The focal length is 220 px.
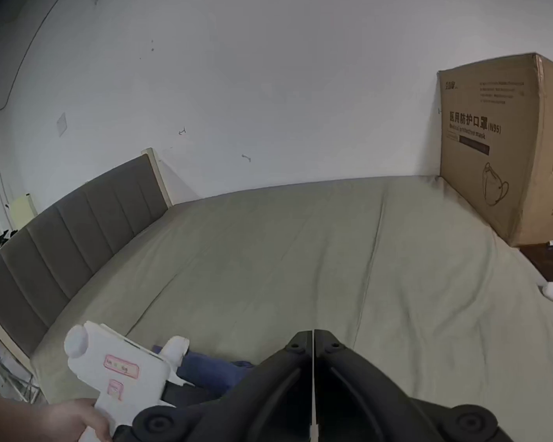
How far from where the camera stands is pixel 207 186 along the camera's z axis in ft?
3.97

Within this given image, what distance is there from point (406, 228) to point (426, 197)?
0.818 ft

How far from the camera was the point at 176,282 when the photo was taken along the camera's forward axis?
55.2 centimetres

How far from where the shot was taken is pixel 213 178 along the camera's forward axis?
3.865 ft

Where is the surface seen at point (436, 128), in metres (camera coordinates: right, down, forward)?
(0.688, -0.438, 0.761)

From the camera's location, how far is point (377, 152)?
89.8cm

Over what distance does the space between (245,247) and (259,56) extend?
834 mm

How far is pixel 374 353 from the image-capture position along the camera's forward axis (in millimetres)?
264

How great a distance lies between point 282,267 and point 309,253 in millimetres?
75

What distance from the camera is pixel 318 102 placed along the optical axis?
870 mm

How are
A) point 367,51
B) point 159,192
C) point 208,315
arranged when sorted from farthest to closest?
point 159,192 → point 367,51 → point 208,315

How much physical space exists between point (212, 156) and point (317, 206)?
664 mm

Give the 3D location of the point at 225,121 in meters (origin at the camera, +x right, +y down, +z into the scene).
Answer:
(-0.261, -0.484, 1.014)

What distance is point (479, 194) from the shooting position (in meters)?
0.51

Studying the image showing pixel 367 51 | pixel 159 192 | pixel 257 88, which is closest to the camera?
pixel 367 51

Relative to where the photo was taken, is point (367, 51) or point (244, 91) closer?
point (367, 51)

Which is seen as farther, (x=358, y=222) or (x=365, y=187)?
(x=365, y=187)

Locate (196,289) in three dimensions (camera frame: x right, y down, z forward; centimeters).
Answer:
(-20.1, 16.1, 50.8)

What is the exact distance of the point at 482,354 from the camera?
185 millimetres

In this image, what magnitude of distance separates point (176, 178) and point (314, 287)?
1.12 m

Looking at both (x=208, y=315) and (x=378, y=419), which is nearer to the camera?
(x=378, y=419)

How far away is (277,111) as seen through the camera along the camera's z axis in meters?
0.94

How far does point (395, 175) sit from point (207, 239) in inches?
33.61
